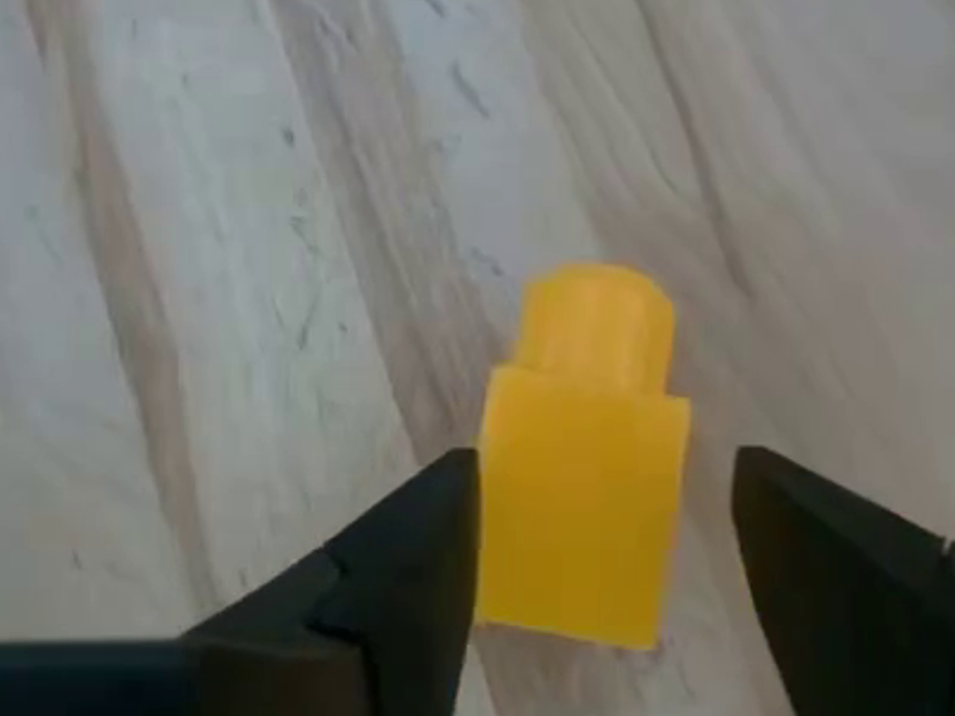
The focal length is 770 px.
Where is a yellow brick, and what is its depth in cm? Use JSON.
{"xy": [582, 474], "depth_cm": 10.7}
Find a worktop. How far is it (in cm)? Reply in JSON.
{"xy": [120, 260], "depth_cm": 14.9}
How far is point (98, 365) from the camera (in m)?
0.146
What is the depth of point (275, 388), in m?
0.147
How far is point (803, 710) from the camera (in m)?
0.085
